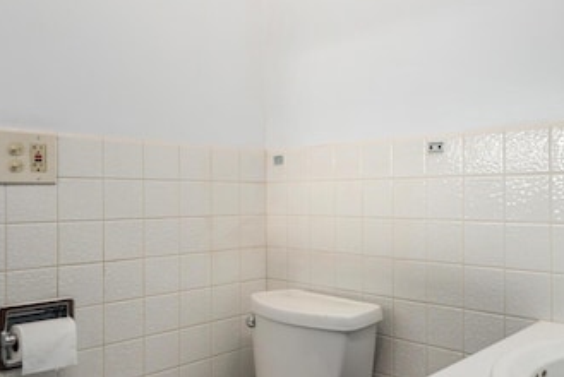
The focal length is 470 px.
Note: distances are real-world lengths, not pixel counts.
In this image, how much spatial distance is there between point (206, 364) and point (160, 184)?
58 cm

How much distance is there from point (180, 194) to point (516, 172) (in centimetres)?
97

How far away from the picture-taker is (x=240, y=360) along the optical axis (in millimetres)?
1600

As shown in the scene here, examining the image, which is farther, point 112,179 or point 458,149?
point 112,179

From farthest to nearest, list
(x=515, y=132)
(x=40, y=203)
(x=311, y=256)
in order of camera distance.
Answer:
(x=311, y=256) → (x=40, y=203) → (x=515, y=132)

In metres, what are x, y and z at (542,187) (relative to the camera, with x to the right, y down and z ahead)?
(0.59, 0.00, 0.98)

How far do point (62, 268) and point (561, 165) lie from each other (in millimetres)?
1223

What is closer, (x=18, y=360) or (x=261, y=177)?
(x=18, y=360)

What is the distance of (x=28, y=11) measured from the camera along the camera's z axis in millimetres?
1263

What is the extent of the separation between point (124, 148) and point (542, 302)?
1.15 metres

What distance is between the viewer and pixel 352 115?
55.6 inches

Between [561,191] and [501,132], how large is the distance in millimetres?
197

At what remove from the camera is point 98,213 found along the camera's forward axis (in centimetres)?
133

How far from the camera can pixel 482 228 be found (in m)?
1.08

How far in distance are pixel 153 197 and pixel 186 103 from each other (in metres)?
0.31

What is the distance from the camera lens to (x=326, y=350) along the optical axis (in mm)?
1205

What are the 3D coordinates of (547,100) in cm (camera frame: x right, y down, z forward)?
(60, -20, 99)

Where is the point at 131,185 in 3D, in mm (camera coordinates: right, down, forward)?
(-407, -6, 1389)

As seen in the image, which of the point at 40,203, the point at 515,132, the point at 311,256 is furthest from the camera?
the point at 311,256

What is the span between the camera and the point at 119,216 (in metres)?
1.36

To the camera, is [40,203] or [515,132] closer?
[515,132]

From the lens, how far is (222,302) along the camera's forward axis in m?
1.56

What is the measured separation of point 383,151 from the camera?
1314 millimetres
